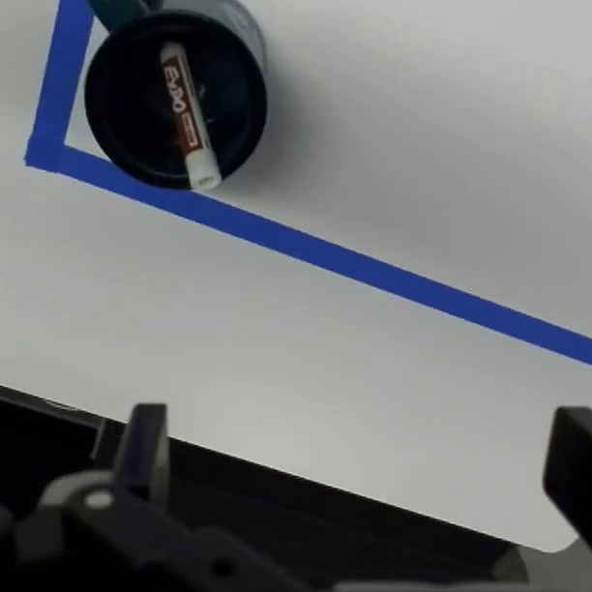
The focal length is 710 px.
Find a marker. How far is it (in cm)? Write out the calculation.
Location: (184, 109)
Opposite edges: (165, 43), (207, 189)
Apparent size = sqrt((207 - 165)^2 + (189 - 43)^2) = 152 px
Real size ≈ 9.4 cm
Distance = focal length * real size / apparent size = 710 * 9.4 / 152 = 43.9 cm
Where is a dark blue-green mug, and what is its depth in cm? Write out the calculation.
Location: (135, 102)
Opposite edges: (84, 94), (266, 94)
Apparent size = 266 - 84 = 182 px
Real size ≈ 10.3 cm
Distance = focal length * real size / apparent size = 710 * 10.3 / 182 = 40.2 cm
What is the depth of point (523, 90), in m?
0.47
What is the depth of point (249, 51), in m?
0.38
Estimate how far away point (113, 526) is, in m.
0.11
